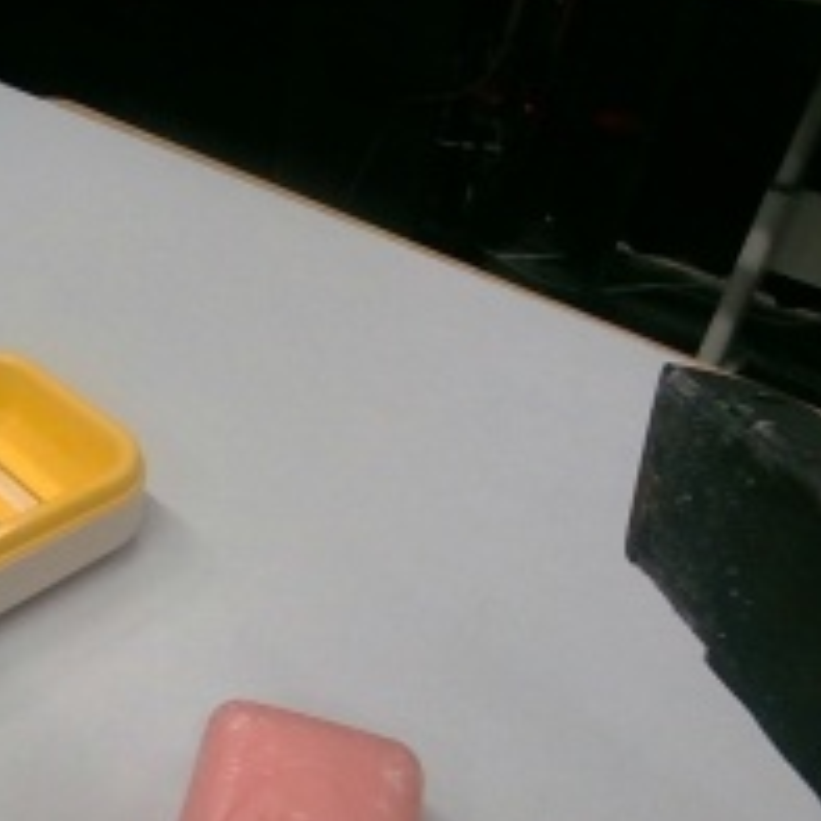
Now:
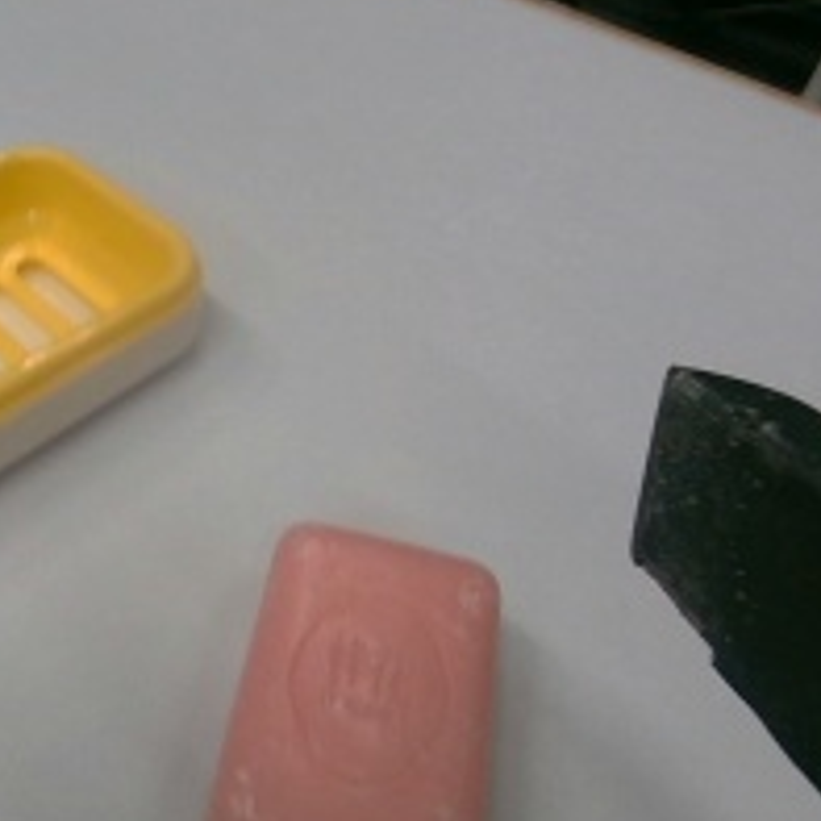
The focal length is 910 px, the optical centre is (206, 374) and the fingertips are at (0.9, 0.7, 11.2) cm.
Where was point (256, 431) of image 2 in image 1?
[191, 620]
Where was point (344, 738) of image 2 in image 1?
out of view
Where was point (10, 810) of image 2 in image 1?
out of view
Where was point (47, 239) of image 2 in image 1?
[1, 436]
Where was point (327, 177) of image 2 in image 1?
[263, 397]
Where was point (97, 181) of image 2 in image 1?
[52, 383]
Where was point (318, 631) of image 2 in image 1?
[246, 802]
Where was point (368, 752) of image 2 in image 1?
out of view
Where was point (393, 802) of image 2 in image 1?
out of view
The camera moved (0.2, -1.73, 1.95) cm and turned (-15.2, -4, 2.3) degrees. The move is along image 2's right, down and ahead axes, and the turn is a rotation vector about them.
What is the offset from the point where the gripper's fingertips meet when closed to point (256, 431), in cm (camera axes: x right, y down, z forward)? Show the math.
Match in image 1: (191, 620)
Lens distortion: small
With the camera's turn undone = (191, 620) rotated by (15.2, 4, -2.3) degrees = (259, 372)
Shift in y = 372 − 431 = -59 px
Pixels from centre = 372 − 374 = -2 px
Depth = (focal length × move down − pixels from centre × move ahead) / shift = (910 × (-1.73) − (-2) × 1.95) / (-59) = (-1574.3 − (-3.9)) / (-59) = -1570.4 / (-59) = 26.6 cm
Right of the camera = (x − centre x) × depth / focal length = (256 − 206) × 26.6 / 910 = 1.5 cm
Down from the camera = (y − centre y) × depth / focal length = (431 − 374) × 26.6 / 910 = 1.7 cm
From the fingertips = (right, down, depth) − fingertips = (1.5, 1.7, 26.6) − (0.9, 0.7, 11.2) = (0.6, 1.0, 15.4) cm
Between the fingers? no
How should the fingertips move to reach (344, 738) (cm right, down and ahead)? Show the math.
Match in image 1: out of view, so can't triangulate
Depth ≈ 17.9 cm
Right of the camera = (x − centre x) × depth / focal length = (344 − 206) × 17.9 / 910 = 2.7 cm
Down from the camera = (y − centre y) × depth / focal length = (738 − 374) × 17.9 / 910 = 7.2 cm
From the fingertips = (right, down, depth) − fingertips = (2.7, 7.2, 17.9) − (0.9, 0.7, 11.2) = (1.8, 6.5, 6.7) cm
Between the fingers? no
